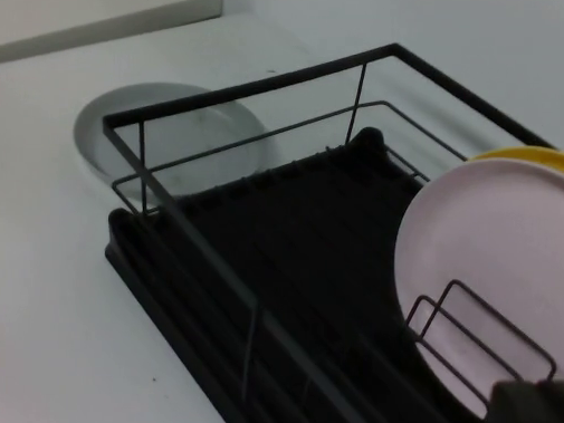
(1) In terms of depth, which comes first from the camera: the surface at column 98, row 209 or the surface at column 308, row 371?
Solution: the surface at column 308, row 371
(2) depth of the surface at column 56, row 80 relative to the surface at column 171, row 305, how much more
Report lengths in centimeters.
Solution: roughly 21.0 cm
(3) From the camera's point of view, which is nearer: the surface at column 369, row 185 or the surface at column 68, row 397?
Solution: the surface at column 68, row 397
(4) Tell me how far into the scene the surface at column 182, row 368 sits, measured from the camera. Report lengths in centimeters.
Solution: roughly 46.7 cm
